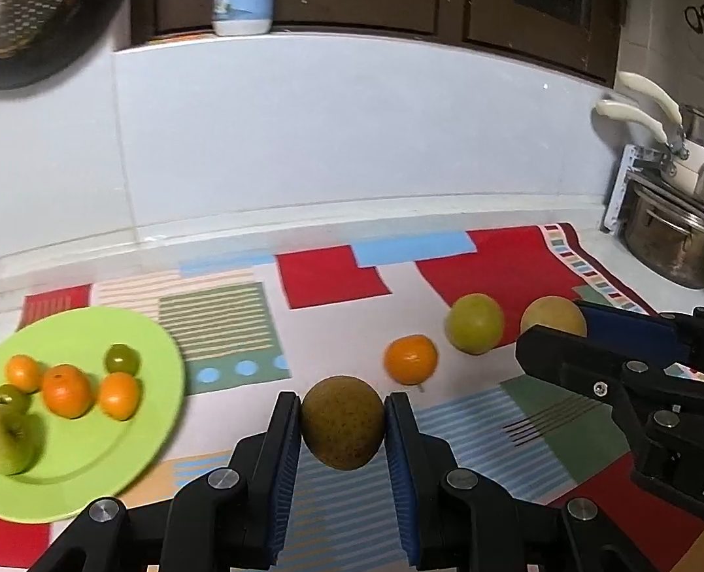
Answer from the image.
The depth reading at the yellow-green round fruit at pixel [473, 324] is 0.315m.
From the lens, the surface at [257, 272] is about 0.407m away.
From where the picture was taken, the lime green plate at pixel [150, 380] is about 0.267m away.
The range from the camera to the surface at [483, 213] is 0.505m.
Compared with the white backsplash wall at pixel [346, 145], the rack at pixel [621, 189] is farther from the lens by 0.138m.
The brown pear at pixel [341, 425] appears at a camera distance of 0.105m.
